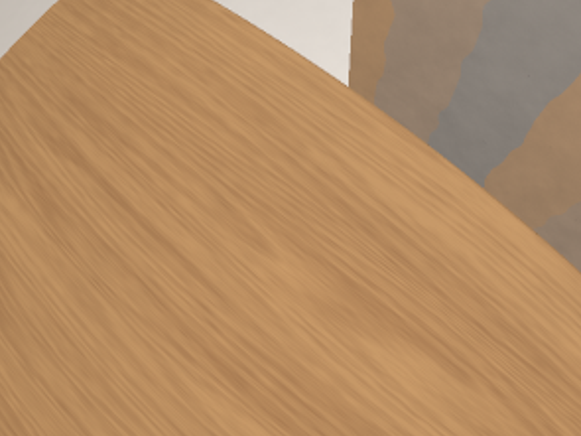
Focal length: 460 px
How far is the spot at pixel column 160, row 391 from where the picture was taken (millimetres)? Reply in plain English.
The range from the camera to the spot at pixel column 160, row 391 is 203 millimetres.
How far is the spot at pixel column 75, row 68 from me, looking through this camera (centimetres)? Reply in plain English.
The estimated depth of the spot at pixel column 75, row 68 from the camera is 26.2 centimetres.
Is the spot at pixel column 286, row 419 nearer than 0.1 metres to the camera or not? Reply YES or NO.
NO.
